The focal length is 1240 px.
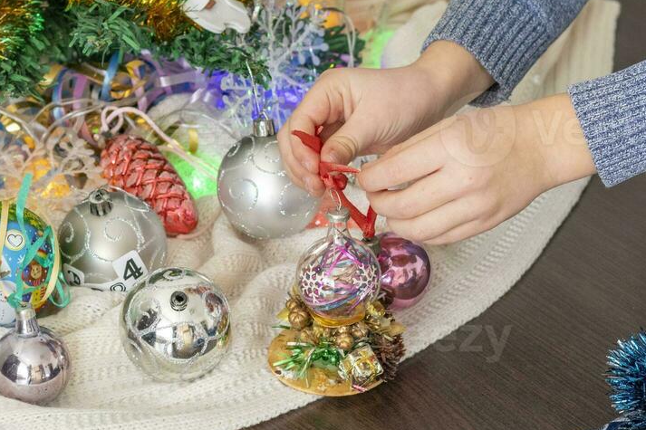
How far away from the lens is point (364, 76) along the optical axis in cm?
86

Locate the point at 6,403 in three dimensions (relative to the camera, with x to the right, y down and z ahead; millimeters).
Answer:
(-198, 118, 775)

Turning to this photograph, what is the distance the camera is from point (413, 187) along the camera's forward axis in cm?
79

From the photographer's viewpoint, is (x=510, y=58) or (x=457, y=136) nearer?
(x=457, y=136)

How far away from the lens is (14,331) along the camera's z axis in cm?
80

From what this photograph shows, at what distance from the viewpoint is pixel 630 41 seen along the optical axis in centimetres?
123

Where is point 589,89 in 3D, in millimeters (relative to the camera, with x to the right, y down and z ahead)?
(173, -82, 804)

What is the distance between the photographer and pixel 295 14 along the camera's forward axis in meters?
1.00

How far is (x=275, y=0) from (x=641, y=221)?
1.12ft

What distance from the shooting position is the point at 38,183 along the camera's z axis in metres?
0.95

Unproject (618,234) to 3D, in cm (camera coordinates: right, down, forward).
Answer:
(23, 1, 98)

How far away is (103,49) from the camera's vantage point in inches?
37.2

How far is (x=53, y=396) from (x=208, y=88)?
13.0 inches

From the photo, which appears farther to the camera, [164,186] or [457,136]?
[164,186]

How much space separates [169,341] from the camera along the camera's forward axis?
794 mm

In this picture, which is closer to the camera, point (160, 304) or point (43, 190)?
point (160, 304)

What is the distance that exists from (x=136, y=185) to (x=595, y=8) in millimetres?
546

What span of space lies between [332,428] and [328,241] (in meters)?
0.12

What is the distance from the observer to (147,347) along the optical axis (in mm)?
800

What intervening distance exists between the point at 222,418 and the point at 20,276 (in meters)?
0.18

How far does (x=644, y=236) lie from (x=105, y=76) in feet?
1.46
